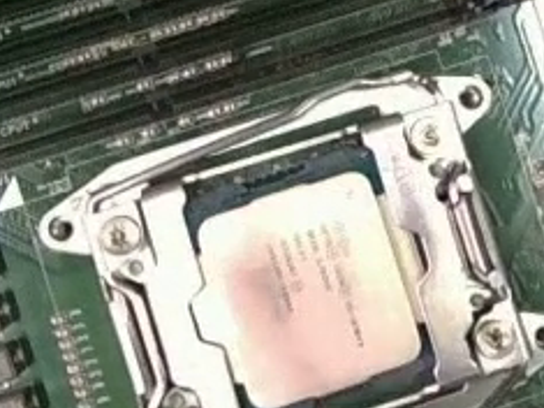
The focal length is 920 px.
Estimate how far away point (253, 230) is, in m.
0.19
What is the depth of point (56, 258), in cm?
19.8
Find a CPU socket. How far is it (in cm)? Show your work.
Pixel: (297, 265)
Endpoints: (123, 346), (487, 222)
Size in pixels = √((487 − 123)² + (346 − 222)²) = 385 px
Real size ≈ 8.2 cm
Distance from the camera = focal length × real size ÷ size in pixels = 920 × 8.2 ÷ 385 = 19.6 cm
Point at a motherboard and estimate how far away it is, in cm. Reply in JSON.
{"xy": [494, 117], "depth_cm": 20.8}
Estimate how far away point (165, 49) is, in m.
0.20
